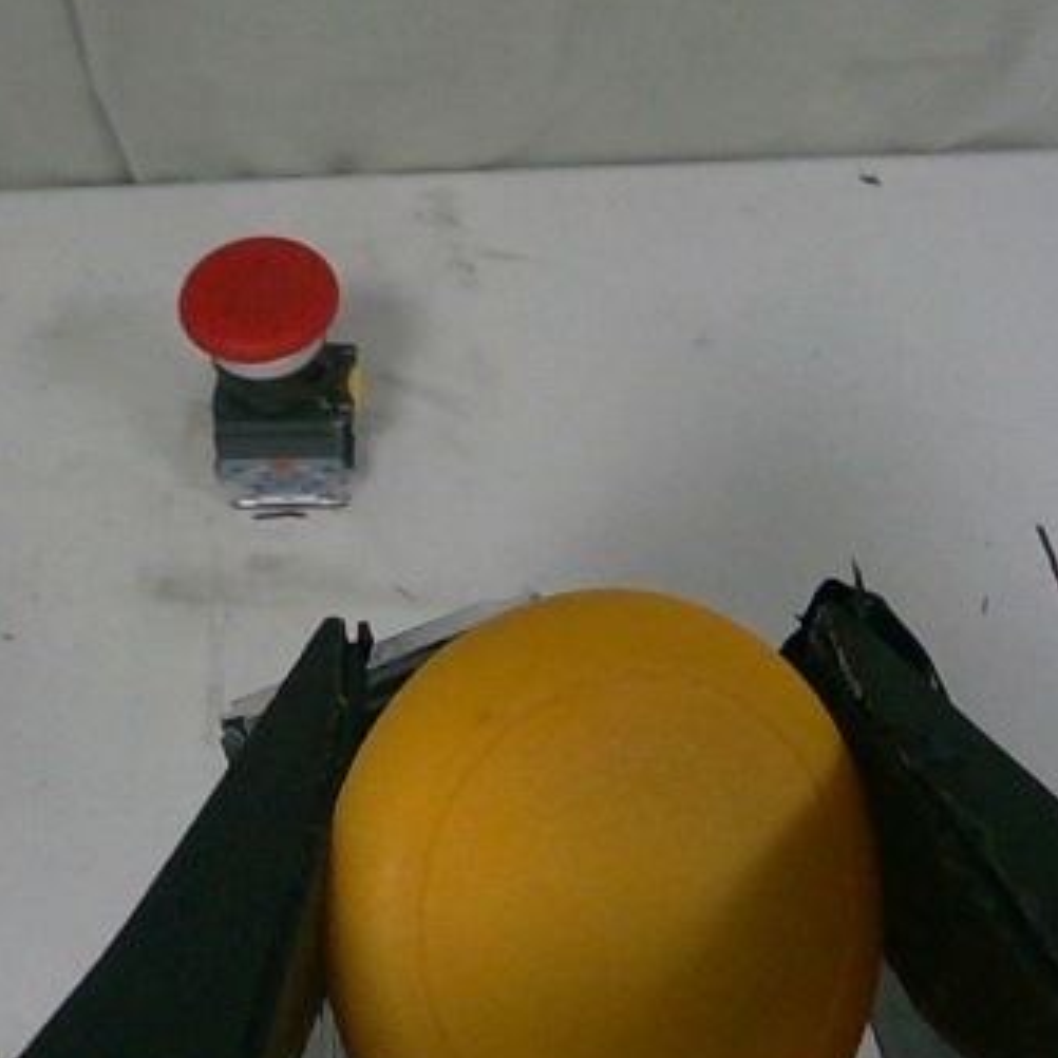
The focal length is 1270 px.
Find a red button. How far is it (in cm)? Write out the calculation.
Pixel: (261, 299)
Edge pixels: (182, 300), (337, 300)
Apparent span = 337 - 182 = 155 px
Actual span ≈ 3.7 cm
Depth = focal length · actual span / apparent span = 1270 · 3.7 / 155 = 30.3 cm
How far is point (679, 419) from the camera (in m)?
0.37
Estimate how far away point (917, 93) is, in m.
0.40
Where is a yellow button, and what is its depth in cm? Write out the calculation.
Pixel: (606, 863)
Edge pixels: (334, 845), (872, 845)
Apparent span = 872 - 334 = 538 px
Actual span ≈ 3.4 cm
Depth = focal length · actual span / apparent span = 1270 · 3.4 / 538 = 8.0 cm
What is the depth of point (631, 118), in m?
0.41
